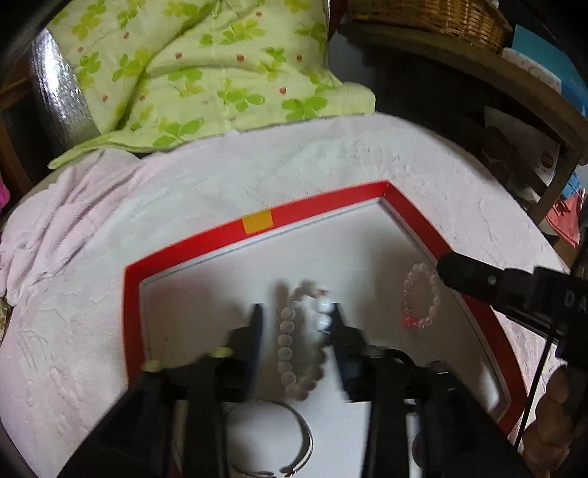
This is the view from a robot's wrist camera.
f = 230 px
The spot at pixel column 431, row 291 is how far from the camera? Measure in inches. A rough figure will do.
It's about 7 inches away.

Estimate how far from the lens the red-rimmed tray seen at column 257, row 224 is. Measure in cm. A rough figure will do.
19 centimeters, roughly.

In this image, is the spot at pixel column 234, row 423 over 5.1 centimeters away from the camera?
yep

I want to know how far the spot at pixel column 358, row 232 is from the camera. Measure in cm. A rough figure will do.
The camera is 20 centimeters from the spot at pixel column 358, row 232.

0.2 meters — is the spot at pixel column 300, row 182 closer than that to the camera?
nope

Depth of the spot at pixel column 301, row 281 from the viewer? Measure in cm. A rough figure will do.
17 centimeters from the camera.

